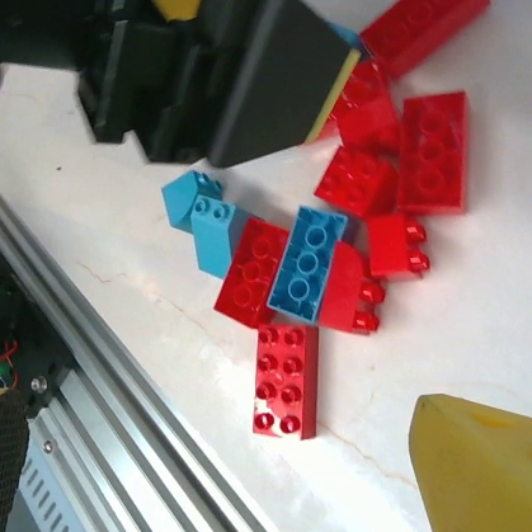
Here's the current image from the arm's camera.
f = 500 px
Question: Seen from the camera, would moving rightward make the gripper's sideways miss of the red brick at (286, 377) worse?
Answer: No.

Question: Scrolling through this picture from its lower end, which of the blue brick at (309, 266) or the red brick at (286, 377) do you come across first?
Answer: The red brick.

